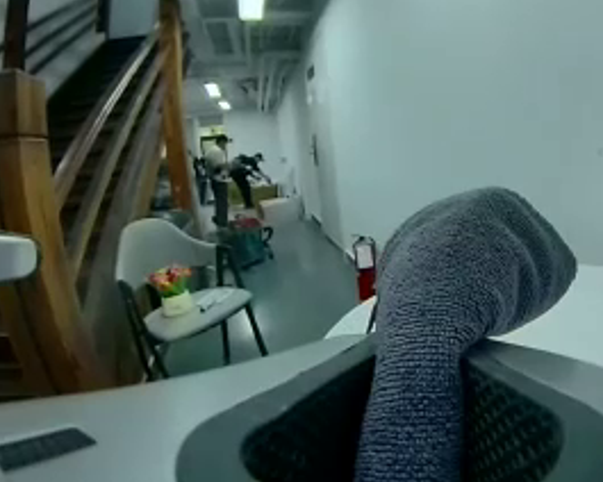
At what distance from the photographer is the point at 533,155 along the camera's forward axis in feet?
2.19

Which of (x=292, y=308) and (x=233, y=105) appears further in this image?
(x=233, y=105)

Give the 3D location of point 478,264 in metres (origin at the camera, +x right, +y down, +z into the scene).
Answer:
(0.050, 0.008, 0.091)

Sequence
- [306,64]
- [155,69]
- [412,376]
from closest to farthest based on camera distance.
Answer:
[412,376], [155,69], [306,64]

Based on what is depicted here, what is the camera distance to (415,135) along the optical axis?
4.204 feet

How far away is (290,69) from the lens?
4.05 meters

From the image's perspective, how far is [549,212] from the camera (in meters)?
0.66

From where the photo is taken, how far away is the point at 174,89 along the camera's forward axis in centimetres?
249.9

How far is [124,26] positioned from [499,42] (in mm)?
4470

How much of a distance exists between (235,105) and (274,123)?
55.6 centimetres

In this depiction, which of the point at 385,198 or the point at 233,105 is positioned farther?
the point at 233,105

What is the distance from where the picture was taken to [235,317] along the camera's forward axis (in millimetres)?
2358

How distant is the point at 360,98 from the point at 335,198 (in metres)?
1.26

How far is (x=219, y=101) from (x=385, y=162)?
3.27 metres

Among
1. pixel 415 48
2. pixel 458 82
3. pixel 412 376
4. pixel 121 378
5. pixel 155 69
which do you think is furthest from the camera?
pixel 155 69

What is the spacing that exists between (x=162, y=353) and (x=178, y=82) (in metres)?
1.85

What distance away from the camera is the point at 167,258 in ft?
5.26

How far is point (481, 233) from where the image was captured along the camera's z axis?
94 mm

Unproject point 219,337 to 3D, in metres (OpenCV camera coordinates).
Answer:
(-0.491, 0.569, 2.134)

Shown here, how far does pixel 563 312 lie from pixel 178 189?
8.840 ft

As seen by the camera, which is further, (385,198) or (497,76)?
(385,198)

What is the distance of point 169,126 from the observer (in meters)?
2.57

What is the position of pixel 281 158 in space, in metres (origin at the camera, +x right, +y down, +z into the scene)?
(-0.302, -1.105, 4.680)
